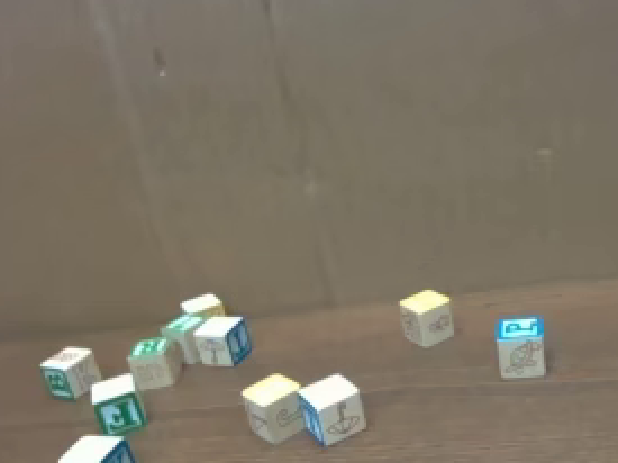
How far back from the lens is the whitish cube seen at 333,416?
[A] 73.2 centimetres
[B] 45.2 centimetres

[B] 45.2 centimetres

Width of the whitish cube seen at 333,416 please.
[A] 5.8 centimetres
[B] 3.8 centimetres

[B] 3.8 centimetres

